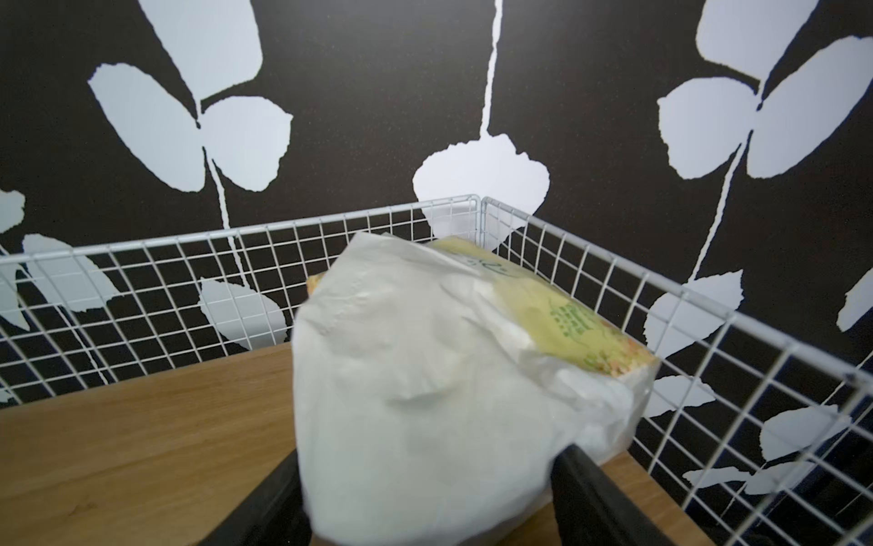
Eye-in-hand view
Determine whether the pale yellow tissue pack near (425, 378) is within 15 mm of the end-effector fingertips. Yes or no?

no

